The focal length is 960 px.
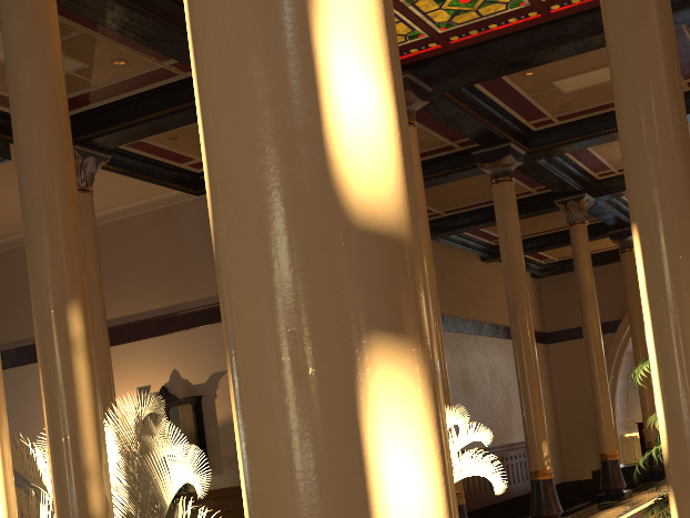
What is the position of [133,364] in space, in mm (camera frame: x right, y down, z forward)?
(-3521, 1828, 17093)

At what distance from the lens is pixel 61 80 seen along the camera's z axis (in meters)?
6.95

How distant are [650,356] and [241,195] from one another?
139 inches

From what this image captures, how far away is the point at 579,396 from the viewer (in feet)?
87.5

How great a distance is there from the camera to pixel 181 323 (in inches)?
656

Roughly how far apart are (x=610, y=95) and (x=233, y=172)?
1333 centimetres

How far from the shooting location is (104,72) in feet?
38.9

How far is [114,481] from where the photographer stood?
23.2 ft

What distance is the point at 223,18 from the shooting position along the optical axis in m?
1.64

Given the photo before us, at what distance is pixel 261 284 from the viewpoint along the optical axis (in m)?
1.54

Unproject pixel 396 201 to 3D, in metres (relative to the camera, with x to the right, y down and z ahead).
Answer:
(0.08, -0.09, 1.60)

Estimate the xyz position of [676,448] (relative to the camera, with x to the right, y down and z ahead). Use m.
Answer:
(1.60, 0.90, 4.43)

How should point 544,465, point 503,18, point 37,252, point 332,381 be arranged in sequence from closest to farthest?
point 332,381 → point 37,252 → point 503,18 → point 544,465

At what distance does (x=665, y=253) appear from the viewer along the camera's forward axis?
15.0ft

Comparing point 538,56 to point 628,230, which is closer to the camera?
point 538,56

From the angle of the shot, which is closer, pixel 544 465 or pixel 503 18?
pixel 503 18

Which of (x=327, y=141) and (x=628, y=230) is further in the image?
(x=628, y=230)

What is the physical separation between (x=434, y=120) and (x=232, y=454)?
20.3 ft

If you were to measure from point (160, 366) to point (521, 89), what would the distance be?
761cm

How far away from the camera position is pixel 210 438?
52.9 feet

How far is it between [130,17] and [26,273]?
9655 mm

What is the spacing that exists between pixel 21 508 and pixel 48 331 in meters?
1.46

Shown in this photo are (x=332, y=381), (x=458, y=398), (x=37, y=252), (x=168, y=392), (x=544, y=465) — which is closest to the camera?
(x=332, y=381)
